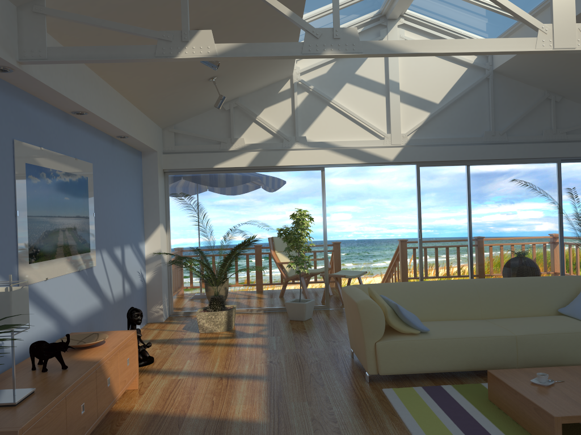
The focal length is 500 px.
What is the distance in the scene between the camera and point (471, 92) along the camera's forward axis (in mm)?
7065

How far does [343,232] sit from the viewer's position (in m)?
13.6

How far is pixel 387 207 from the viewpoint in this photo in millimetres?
13531

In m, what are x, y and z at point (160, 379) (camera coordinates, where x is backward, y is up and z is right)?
(-4.14, -1.33, -1.07)

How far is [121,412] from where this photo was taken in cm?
345

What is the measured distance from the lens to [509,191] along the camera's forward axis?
7057 millimetres

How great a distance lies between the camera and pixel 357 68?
699 centimetres

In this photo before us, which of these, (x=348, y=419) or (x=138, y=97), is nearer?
(x=348, y=419)

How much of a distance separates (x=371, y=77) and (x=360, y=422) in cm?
508

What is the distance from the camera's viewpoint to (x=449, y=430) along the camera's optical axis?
295 cm

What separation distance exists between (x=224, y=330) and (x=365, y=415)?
284cm

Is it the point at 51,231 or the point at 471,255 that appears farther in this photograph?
the point at 471,255

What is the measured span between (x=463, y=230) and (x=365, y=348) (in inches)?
148

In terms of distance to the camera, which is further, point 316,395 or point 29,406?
point 316,395

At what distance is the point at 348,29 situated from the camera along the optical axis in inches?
116

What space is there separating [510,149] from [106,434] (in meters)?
6.16

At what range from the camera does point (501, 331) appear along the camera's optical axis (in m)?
3.93

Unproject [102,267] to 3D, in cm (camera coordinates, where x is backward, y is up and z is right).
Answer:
(-481, -47, -179)

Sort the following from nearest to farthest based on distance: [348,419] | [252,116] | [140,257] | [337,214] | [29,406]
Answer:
[29,406] → [348,419] → [140,257] → [252,116] → [337,214]

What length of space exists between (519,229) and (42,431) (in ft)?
21.4

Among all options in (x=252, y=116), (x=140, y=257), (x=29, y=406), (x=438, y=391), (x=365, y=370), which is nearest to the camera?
(x=29, y=406)

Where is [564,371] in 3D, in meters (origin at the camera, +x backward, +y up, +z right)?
(-3.33, -1.02, 1.81)

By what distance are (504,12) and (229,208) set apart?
4.23 metres
